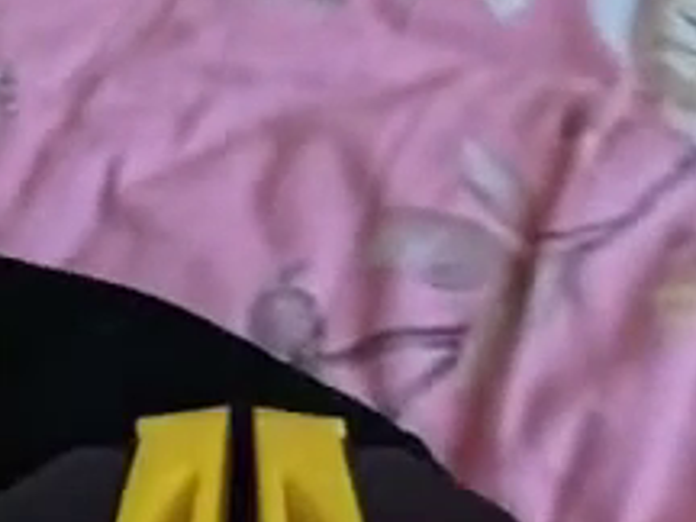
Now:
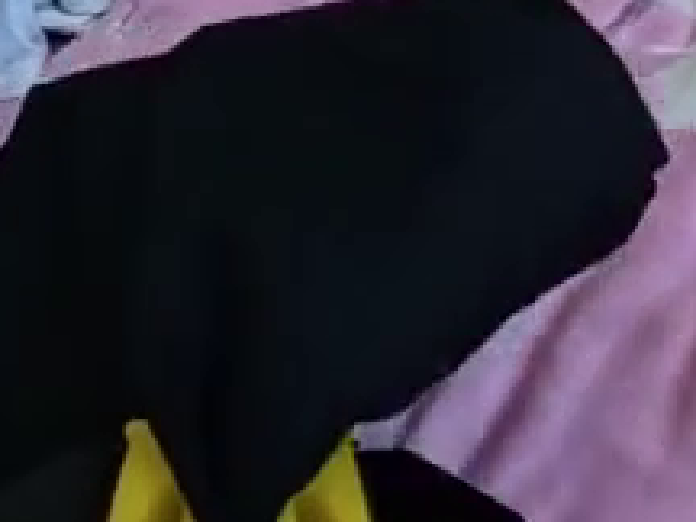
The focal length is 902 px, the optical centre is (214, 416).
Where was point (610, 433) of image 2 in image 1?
out of view
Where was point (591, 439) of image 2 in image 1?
out of view
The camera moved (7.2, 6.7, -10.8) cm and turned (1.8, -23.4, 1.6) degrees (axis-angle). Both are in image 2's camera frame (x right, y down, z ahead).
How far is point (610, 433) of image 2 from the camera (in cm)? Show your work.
Same point in image 1: out of view, so can't triangulate
Estimated depth ≈ 21.9 cm
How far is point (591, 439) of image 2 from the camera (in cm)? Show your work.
Same point in image 1: out of view, so can't triangulate
Estimated depth ≈ 22.3 cm
